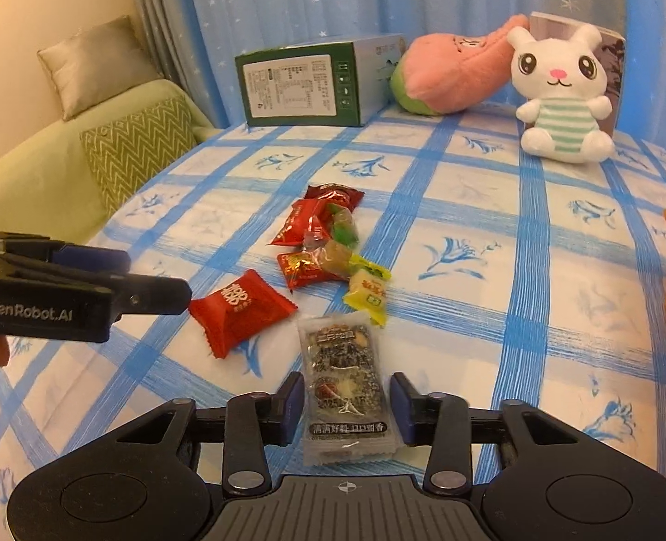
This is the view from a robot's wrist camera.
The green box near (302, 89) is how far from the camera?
461mm
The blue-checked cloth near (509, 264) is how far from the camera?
236mm
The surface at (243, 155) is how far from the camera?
443mm
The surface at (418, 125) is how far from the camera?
454mm
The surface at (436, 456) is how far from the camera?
63mm
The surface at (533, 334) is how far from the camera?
190mm
